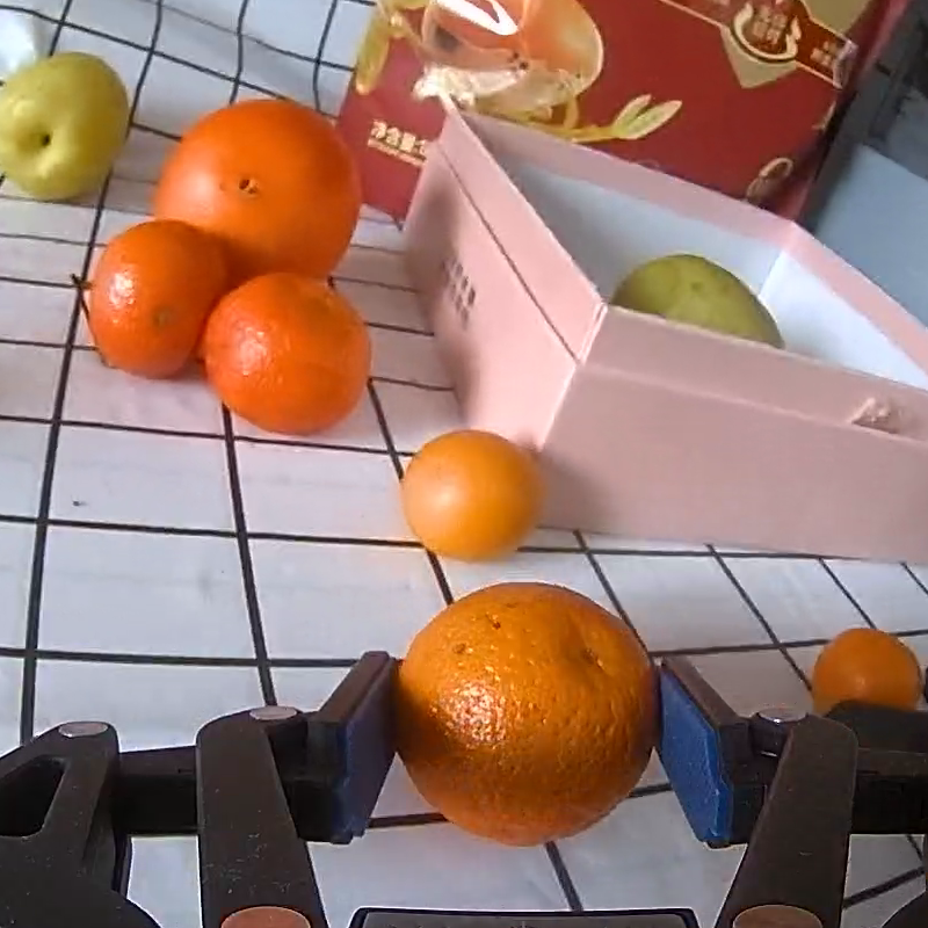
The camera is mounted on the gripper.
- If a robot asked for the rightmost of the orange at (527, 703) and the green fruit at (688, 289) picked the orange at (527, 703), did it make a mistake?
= yes
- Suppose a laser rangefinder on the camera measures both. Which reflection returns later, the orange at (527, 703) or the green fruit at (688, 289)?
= the green fruit
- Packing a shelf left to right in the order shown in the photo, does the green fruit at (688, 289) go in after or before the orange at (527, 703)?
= after
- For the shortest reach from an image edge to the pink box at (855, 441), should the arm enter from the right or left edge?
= right
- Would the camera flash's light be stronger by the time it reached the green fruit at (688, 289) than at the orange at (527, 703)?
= no
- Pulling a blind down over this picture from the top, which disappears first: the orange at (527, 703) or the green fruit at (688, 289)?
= the green fruit
